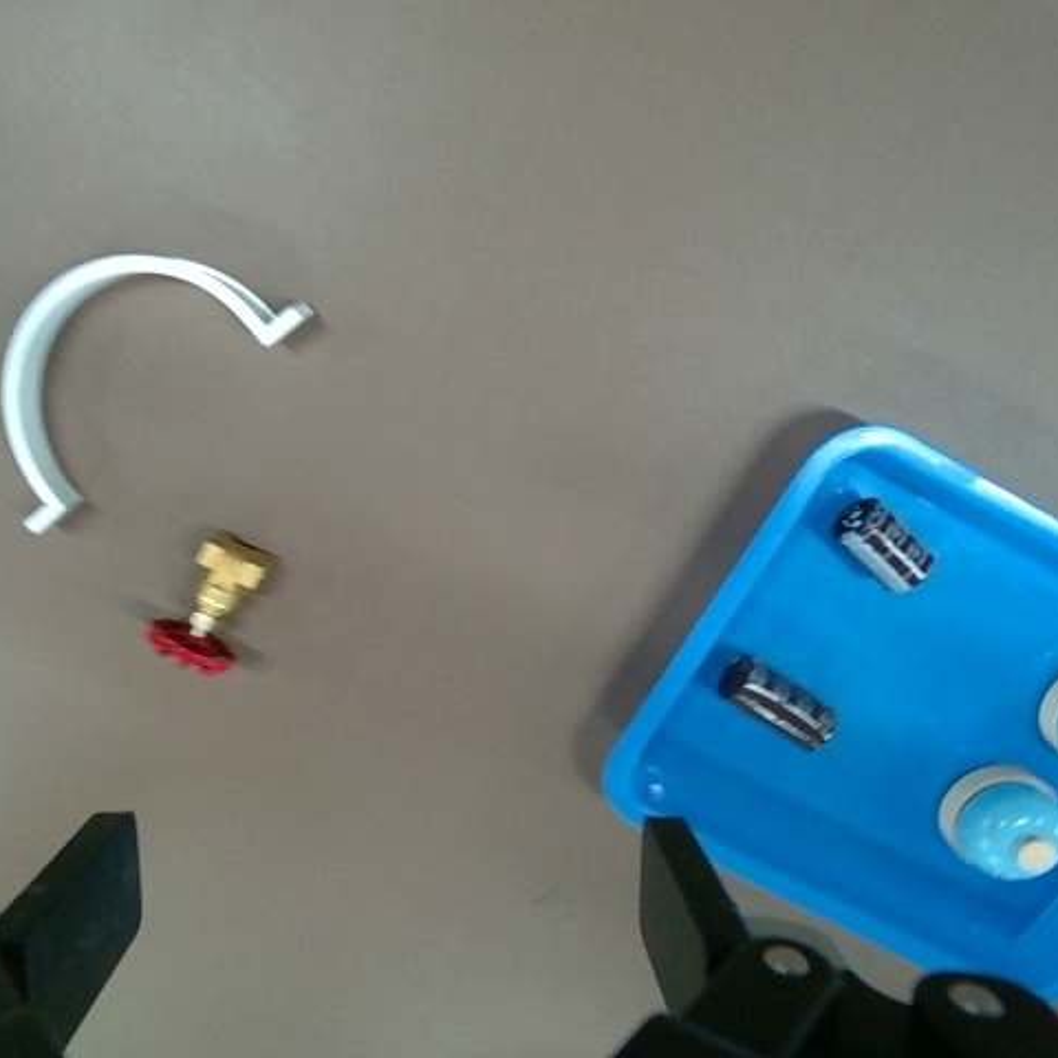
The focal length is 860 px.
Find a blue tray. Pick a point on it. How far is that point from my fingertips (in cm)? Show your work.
Where the fingertips would meet: pixel (389, 861), depth ≈ 16.4 cm
Blue tray: pixel (878, 730), depth ≈ 50.7 cm
Forward = object depth - fingertip depth = 50.7 - 16.4 = 34.3 cm
Right of the fingertips ≈ 27.0 cm
Down from the fingertips ≈ 5.2 cm
Straight-line distance = sqrt(forward^2 + right^2 + down^2) = sqrt(34.3^2 + 27.0^2 + 5.2^2) = 44.0 cm
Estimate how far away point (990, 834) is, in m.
0.481
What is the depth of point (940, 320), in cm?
44.2
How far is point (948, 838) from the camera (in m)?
0.510
